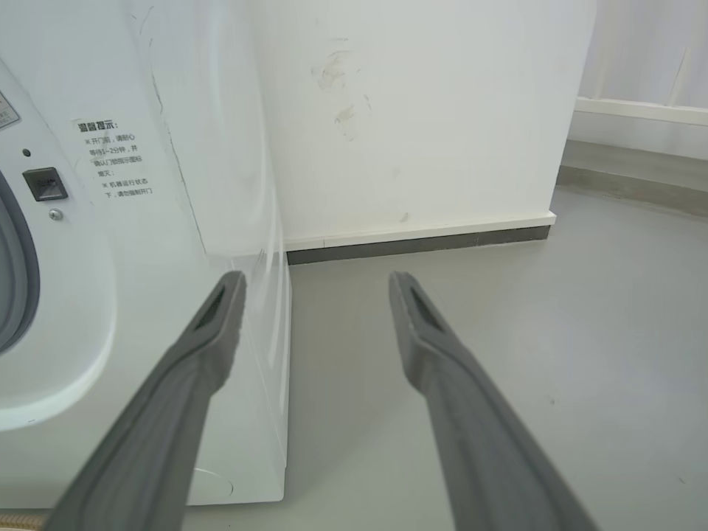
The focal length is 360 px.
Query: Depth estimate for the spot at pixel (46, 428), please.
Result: It's roughly 34.4 cm from the lens.
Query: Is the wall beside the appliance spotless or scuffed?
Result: Scuffed, with some smudges
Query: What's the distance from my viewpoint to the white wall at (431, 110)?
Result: Somewhere near 82.0 cm.
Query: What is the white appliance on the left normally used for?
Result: It is normally used for washing clothes.
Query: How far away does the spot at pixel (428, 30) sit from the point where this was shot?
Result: Roughly 73.4 cm from the viewpoint.
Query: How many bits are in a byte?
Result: Eight bits
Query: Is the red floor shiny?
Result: The floor is grey, not red
